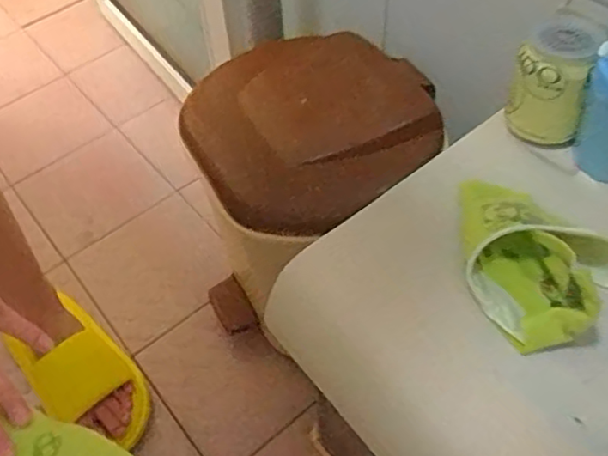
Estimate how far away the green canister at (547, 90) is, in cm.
52.6
